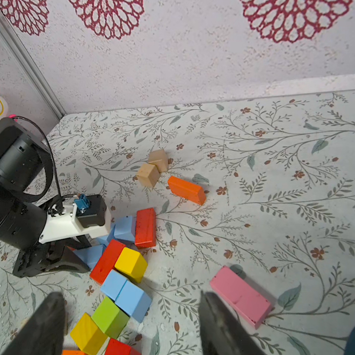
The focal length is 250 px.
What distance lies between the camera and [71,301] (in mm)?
362

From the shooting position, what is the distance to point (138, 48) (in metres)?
0.588

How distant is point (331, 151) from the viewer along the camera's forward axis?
0.410 meters

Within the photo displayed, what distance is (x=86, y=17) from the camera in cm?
56.6

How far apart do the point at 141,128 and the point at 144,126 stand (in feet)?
0.036

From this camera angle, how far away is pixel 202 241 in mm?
371

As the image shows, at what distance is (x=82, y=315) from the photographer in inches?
13.53

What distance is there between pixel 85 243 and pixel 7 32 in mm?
685

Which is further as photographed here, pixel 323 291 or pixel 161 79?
pixel 161 79

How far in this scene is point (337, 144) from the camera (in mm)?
416

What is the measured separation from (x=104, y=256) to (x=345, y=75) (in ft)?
1.708

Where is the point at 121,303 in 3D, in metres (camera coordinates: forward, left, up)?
(0.310, 0.072, -0.145)

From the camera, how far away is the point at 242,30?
502mm

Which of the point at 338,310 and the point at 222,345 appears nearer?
the point at 222,345

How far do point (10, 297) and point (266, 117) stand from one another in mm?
551

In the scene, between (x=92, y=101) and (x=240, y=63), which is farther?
(x=92, y=101)

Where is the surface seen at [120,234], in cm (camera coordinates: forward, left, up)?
(37.9, 9.0, -8.2)
